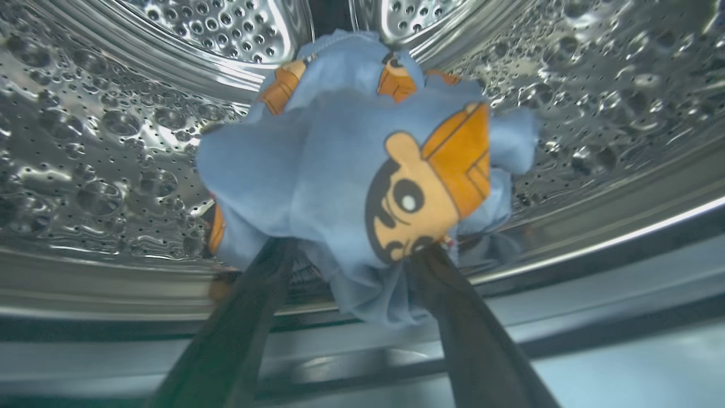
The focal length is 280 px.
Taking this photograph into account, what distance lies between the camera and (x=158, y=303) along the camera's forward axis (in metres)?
0.12

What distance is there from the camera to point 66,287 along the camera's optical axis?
0.374ft

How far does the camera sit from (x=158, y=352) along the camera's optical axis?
4.57 inches

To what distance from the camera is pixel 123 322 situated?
11.6cm

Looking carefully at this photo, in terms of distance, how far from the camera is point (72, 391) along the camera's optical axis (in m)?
0.10

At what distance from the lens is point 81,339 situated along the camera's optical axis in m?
0.11

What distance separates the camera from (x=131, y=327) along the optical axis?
11.7 cm

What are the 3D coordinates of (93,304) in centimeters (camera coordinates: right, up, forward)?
(-11.5, -4.6, 11.5)

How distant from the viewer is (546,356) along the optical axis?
0.321 ft

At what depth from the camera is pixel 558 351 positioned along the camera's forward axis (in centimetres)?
9.8

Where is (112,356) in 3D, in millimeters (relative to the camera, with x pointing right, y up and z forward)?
(-103, -66, 111)
